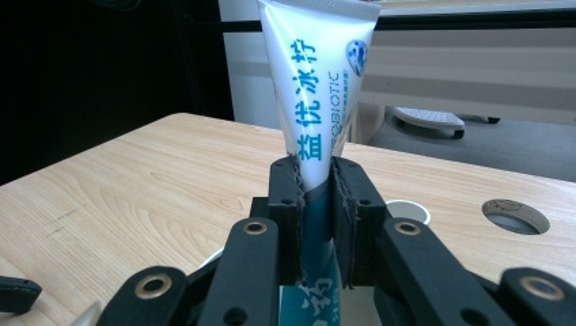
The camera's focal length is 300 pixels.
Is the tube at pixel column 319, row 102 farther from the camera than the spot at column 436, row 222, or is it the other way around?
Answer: spot at column 436, row 222
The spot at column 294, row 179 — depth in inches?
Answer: 3.5
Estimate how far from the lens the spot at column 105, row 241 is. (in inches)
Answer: 10.7
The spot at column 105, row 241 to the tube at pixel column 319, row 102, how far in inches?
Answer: 10.5
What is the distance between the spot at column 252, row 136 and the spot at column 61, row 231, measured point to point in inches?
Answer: 10.4
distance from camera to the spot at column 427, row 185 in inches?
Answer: 12.4
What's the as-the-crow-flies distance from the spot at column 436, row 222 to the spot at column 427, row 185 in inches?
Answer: 2.4
